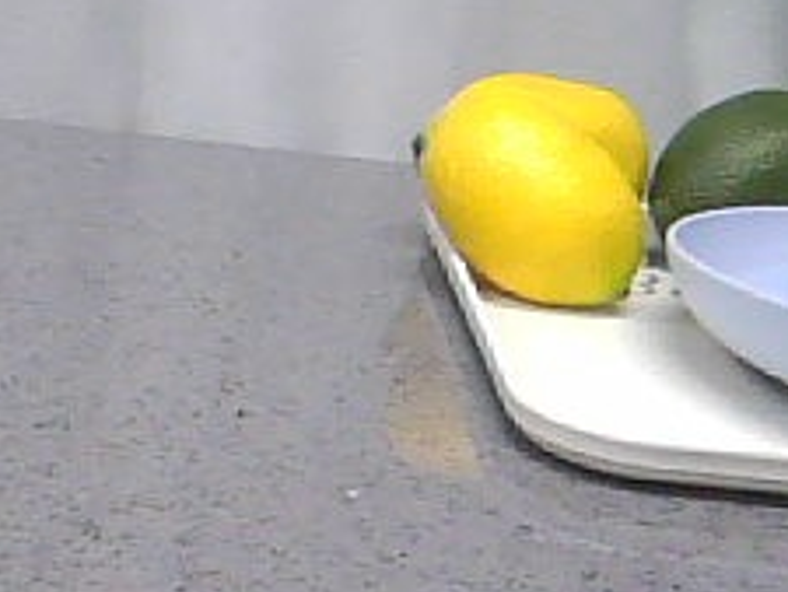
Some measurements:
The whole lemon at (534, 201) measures 5.5 cm across.
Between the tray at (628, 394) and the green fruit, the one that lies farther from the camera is the green fruit.
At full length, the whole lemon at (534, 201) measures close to 8.7 cm.
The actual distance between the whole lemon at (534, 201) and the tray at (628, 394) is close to 8.5 cm.
